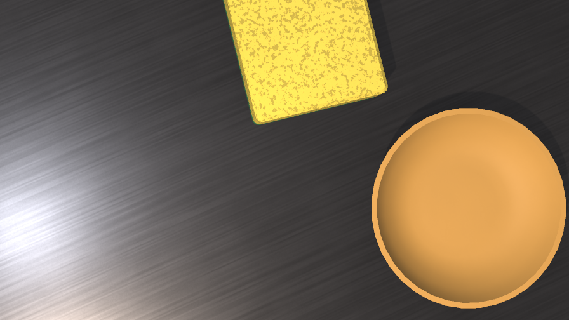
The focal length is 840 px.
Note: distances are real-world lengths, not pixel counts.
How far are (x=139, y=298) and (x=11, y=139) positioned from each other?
0.362ft

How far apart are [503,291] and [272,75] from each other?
0.173 meters

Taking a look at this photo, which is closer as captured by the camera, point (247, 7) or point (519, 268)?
point (247, 7)

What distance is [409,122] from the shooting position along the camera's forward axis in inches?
18.77

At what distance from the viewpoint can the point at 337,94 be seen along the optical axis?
1.451 ft

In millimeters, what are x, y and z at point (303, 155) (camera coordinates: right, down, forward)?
(10, -2, 470)

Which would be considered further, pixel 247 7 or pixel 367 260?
pixel 367 260

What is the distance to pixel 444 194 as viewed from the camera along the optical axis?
1.554 feet

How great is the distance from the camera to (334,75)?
442 mm

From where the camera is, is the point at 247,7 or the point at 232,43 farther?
the point at 232,43

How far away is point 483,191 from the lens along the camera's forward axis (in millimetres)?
476

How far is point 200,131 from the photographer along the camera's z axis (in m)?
0.464

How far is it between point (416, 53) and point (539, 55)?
7.3 cm

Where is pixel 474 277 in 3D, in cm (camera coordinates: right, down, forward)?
(10.6, 6.6, 46.9)

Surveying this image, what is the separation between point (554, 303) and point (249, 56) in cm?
22.6

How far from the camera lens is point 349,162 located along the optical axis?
473mm

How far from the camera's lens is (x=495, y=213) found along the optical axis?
1.563ft
